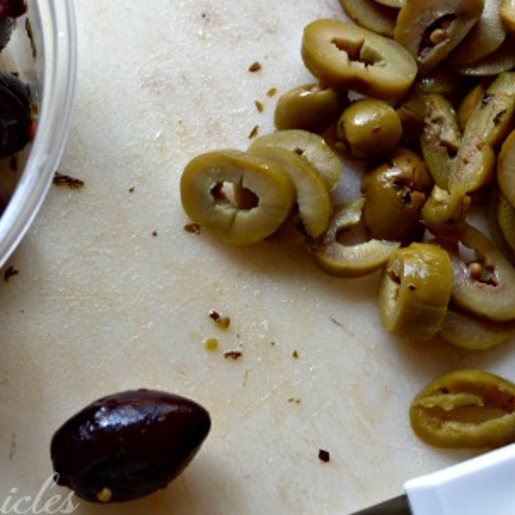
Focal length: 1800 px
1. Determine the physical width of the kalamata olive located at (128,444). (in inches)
0.6 inches.
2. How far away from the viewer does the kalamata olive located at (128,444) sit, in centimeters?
27.3 centimeters.
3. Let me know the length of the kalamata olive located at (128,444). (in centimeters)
2.5 centimeters.
